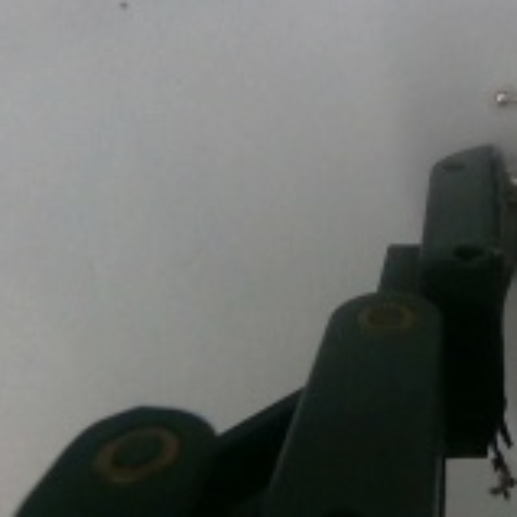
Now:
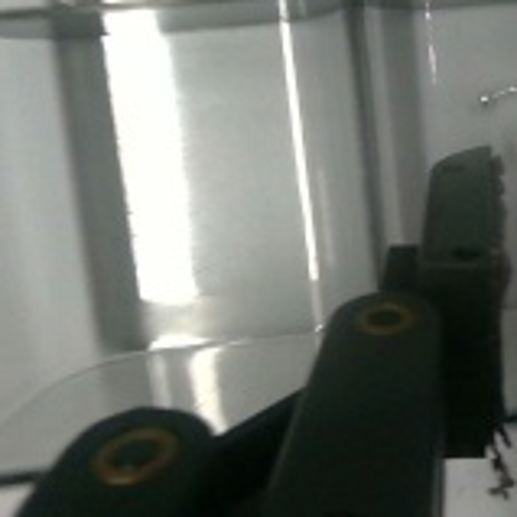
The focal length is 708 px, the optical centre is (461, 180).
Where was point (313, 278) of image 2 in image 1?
out of view
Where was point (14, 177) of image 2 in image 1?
out of view
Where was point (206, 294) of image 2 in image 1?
out of view
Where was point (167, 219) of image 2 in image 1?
out of view
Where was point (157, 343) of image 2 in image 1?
out of view
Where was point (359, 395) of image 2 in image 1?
on the gripper
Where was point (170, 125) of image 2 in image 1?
out of view
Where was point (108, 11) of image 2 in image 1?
out of view
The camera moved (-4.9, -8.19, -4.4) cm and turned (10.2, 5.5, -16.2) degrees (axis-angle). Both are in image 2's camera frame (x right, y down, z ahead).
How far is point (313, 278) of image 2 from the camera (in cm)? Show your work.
In image 1: out of view, so can't triangulate
Depth by eye: about 13.4 cm
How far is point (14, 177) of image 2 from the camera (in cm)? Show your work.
In image 1: out of view, so can't triangulate
Depth by eye: about 12.8 cm
